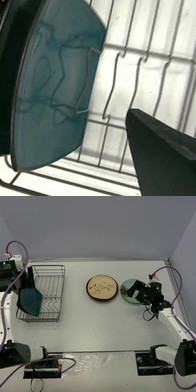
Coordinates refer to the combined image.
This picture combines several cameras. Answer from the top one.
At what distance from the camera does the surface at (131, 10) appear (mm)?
403 millimeters
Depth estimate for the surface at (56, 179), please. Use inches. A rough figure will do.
17 inches
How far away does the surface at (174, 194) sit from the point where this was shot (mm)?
96 millimeters
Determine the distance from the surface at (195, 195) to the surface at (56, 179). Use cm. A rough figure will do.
36 centimeters
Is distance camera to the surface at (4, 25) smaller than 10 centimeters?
no
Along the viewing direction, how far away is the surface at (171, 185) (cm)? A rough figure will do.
10 centimeters
